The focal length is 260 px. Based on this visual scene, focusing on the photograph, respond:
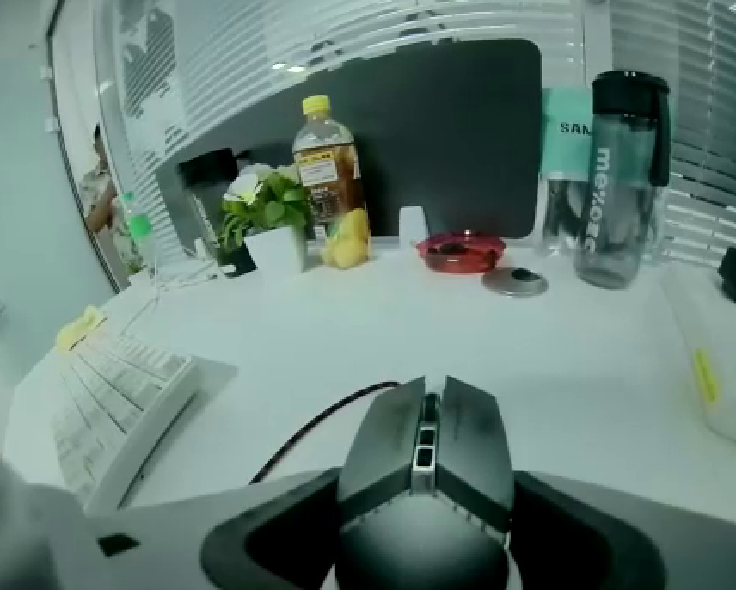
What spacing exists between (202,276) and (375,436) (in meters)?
0.535

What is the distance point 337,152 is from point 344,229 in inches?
3.40

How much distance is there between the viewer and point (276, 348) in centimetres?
21.9

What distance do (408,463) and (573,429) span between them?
0.091 meters

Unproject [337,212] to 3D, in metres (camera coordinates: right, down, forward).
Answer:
(-0.036, -0.095, 0.305)

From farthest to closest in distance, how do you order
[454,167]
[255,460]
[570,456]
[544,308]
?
1. [454,167]
2. [544,308]
3. [255,460]
4. [570,456]

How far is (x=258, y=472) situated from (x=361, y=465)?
0.074 m

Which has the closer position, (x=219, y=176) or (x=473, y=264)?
(x=473, y=264)

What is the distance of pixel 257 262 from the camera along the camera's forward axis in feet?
1.169

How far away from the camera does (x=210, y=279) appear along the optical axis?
18.46 inches

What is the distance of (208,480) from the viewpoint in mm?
120

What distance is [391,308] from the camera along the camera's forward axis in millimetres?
232

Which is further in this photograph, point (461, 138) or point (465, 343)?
point (461, 138)

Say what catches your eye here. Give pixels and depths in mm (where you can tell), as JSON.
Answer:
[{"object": "dark grey wired mouse", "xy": [422, 528], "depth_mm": 59}, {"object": "keyboard", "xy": [121, 399]}]

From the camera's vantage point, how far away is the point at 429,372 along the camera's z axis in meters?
0.154

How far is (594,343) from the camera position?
0.136 meters

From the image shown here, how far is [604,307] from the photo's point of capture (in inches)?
6.48

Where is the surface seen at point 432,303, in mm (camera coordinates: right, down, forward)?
(56, 7, 225)
